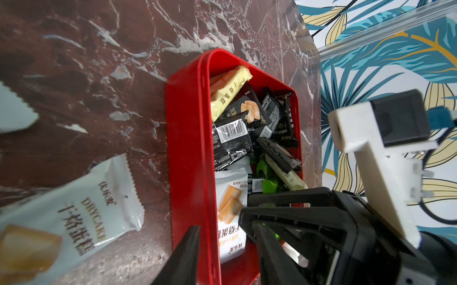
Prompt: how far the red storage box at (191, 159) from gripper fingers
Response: 5 cm in a straight line.

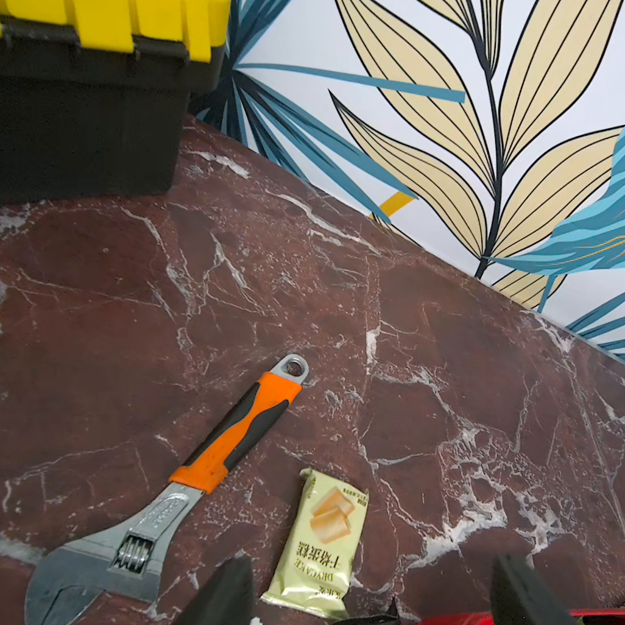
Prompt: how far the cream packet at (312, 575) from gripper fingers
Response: 18 cm in a straight line.

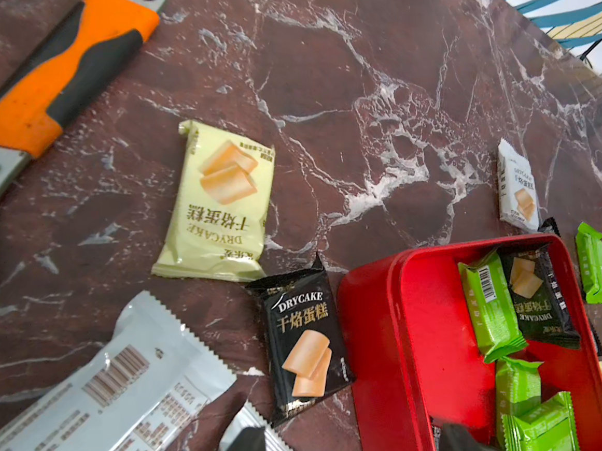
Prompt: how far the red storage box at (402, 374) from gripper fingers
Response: 8 cm in a straight line.

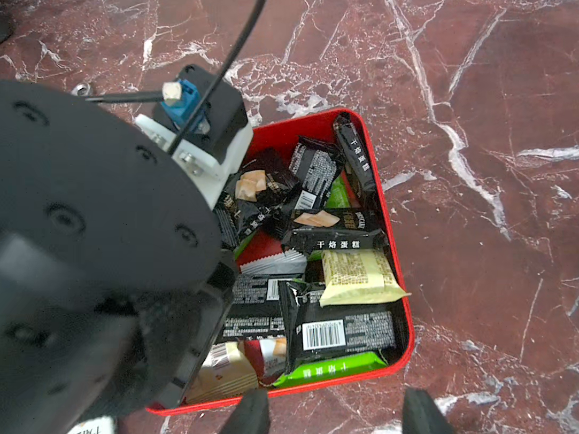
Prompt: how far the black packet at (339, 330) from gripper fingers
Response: 14 cm in a straight line.

